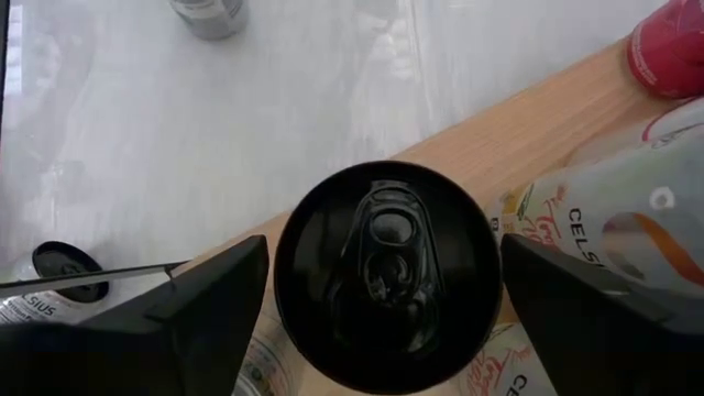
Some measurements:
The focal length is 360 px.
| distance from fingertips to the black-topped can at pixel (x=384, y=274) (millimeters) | 14 |
